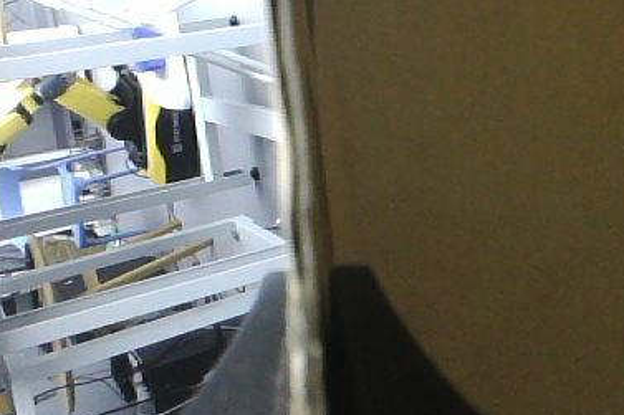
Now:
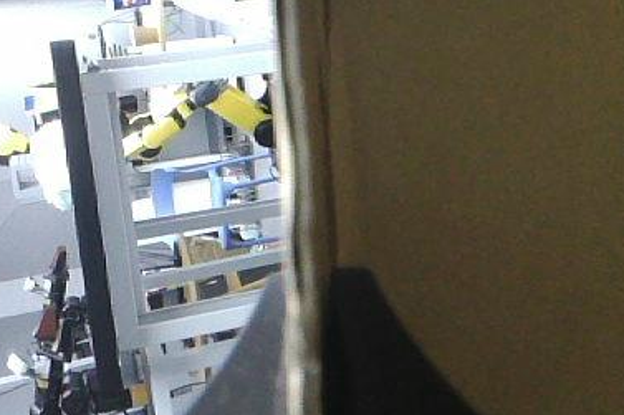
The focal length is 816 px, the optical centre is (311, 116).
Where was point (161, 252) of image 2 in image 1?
[9, 255]
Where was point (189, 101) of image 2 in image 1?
[36, 95]
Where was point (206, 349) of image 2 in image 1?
[66, 353]
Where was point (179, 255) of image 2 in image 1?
[31, 257]
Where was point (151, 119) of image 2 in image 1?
out of view
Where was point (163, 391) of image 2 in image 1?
[25, 398]
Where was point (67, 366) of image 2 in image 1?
out of view
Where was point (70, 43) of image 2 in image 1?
out of view
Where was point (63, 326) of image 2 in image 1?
out of view
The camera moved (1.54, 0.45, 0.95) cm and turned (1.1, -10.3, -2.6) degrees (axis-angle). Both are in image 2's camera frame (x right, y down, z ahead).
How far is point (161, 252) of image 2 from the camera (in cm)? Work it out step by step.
Same point in image 1: (9, 255)
Lens distortion: small
With the camera's turn undone = (9, 255) rotated by (-1.1, 10.3, 2.6) degrees = (160, 254)
Disparity in y = 254 − 252 = 2 px, too small to triangulate
Depth ≈ 352.2 cm
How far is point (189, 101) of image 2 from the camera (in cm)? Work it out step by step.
Same point in image 1: (36, 95)
Lens distortion: small
With the camera's turn undone = (36, 95) rotated by (-1.1, 10.3, 2.6) degrees = (192, 103)
Disparity in x = 192 − 189 = 3 px, too small to triangulate
Depth ≈ 308.6 cm
